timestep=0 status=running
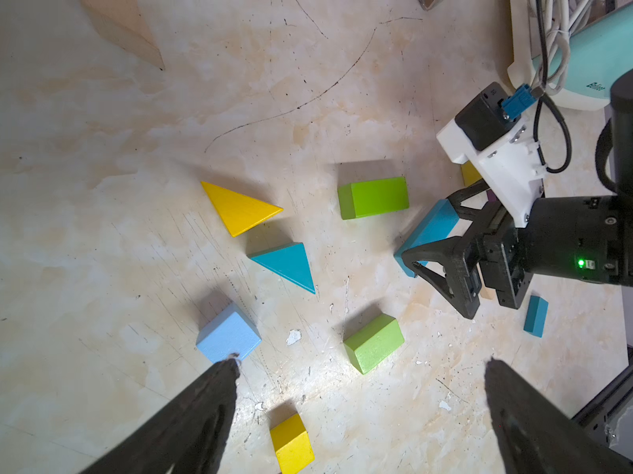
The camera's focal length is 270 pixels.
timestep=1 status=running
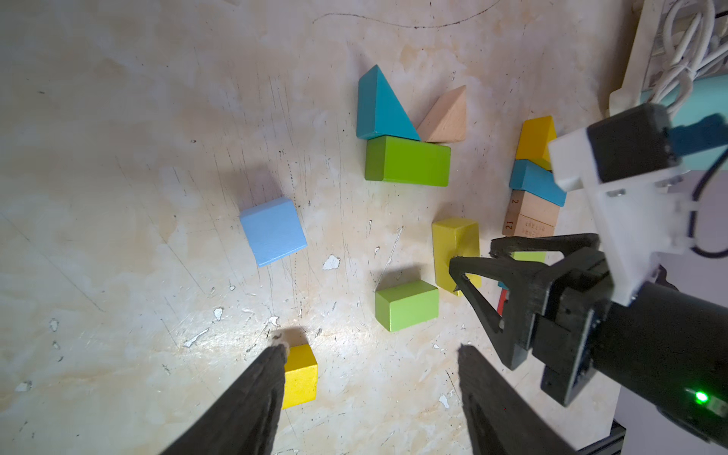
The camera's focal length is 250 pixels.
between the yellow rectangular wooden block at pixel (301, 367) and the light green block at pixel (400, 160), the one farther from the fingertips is the light green block.
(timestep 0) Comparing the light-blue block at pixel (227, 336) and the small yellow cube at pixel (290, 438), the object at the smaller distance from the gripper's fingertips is the light-blue block.
